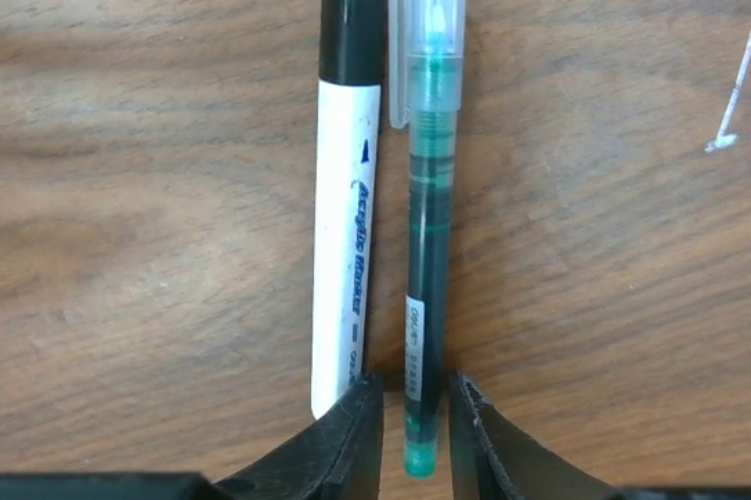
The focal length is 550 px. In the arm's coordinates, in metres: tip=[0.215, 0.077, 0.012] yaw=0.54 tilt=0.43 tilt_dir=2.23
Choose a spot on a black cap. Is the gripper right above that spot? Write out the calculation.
Black cap: at (354, 3)
Where the gripper would land: (413, 384)
Error right in the image ≈ -0.010 m
Error up in the image ≈ 0.091 m
Image right, in the arm's axes = (cos(yaw), sin(yaw)) = (cos(0.54), sin(0.54)) = (0.858, 0.514)
Image up, in the arm's axes = (-sin(yaw), cos(yaw)) = (-0.514, 0.858)
Move = error right * image right + error up * image up = -0.010 * (0.858, 0.514) + 0.091 * (-0.514, 0.858) = (-0.055, 0.073) m
New position = tip + move = (0.215, 0.077) + (-0.055, 0.073) = (0.160, 0.150) m
Distance to move = sqrt((-0.055)^2 + 0.073^2) = 0.091 m
Lined up (within 0.02 m)? 0.091 >= 0.02, so no
